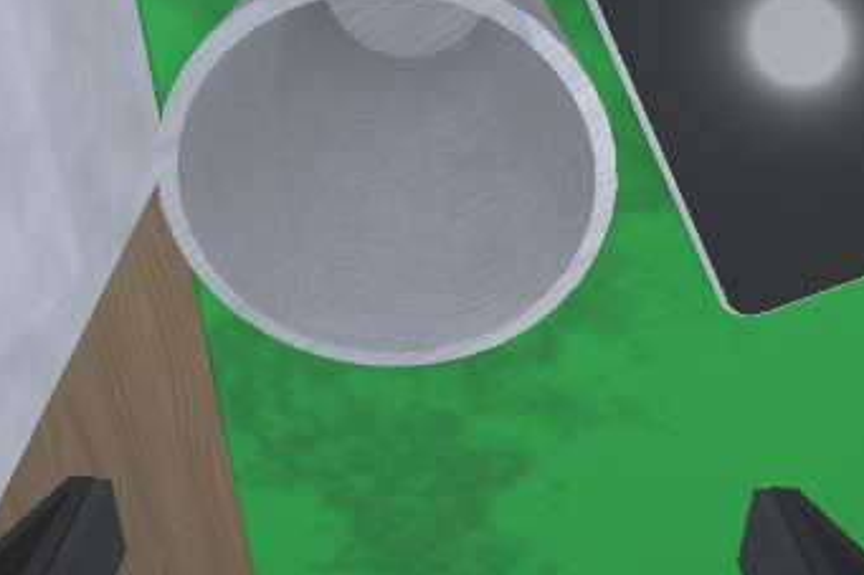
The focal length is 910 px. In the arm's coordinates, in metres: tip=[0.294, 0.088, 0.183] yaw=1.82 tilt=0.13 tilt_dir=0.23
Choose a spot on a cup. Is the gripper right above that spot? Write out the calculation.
Cup: pixel (388, 135)
Where the gripper would land: (437, 56)
Gap right in the image ≈ -0.010 m
Gap up in the image ≈ -0.005 m
Image right, in the arm's axes = (cos(yaw), sin(yaw)) = (cos(1.82), sin(1.82)) = (-0.247, 0.969)
Image up, in the arm's axes = (-sin(yaw), cos(yaw)) = (-0.969, -0.247)
Move = gap right · image right + gap up · image up = -0.010 · (-0.247, 0.969) + (-0.005) · (-0.969, -0.247) = (0.007, -0.008) m
Goal = tip + move = (0.294, 0.088) + (0.007, -0.008) = (0.301, 0.080) m
Distance to move = √(0.007² + (-0.008)²) = 0.011 m
Lined up (within 0.02 m)? 0.011 < 0.02, so yes
